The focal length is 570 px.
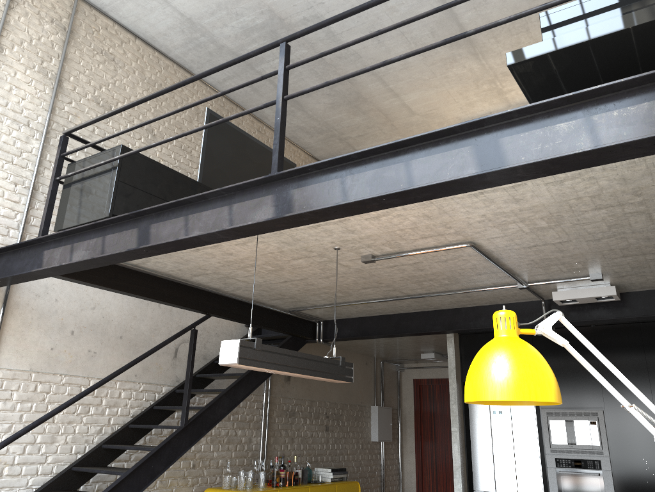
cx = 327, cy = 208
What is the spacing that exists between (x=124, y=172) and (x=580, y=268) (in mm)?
3253

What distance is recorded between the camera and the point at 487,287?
4.63m

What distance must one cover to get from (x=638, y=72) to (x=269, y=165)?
3.69 meters

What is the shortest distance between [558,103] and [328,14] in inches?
162

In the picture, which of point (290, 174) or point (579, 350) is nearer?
point (290, 174)

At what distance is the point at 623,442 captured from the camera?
5.34 metres

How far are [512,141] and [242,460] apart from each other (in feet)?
17.9

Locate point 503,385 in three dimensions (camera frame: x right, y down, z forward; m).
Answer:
(0.36, 0.36, 1.14)

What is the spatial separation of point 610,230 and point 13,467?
4.58m

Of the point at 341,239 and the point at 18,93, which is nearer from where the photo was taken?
the point at 341,239

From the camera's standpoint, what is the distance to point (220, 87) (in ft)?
23.2

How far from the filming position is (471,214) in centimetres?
313

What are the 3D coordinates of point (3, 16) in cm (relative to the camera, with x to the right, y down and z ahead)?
(-280, -167, 490)

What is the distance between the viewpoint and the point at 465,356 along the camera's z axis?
21.1ft

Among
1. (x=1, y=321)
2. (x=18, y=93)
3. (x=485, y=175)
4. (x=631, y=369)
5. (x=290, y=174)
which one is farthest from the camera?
(x=631, y=369)

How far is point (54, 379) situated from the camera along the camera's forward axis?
472 cm

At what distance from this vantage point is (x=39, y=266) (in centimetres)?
379

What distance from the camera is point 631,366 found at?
5.49m

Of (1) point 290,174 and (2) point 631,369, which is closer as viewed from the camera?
(1) point 290,174

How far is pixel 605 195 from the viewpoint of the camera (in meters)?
2.84

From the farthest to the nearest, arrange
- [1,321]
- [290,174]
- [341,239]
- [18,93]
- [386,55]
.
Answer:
[386,55] → [18,93] → [1,321] → [341,239] → [290,174]

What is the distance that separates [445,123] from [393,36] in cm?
202

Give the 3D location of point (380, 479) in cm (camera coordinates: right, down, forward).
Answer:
(83, 417, 875)
